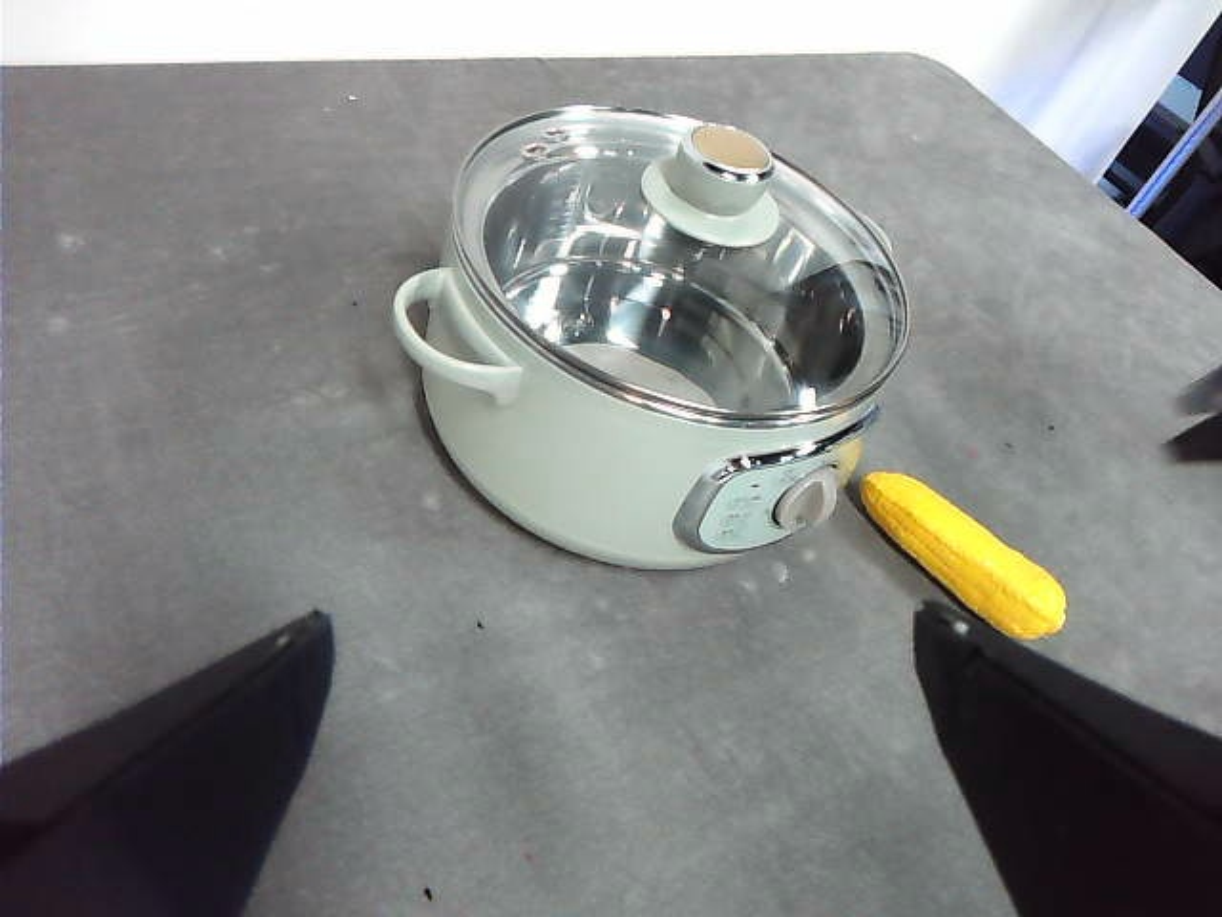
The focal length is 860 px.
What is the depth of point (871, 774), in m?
0.433
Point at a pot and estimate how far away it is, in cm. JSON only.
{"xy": [575, 449], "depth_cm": 39.0}
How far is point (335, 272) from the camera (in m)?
0.566
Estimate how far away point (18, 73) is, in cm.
61.4
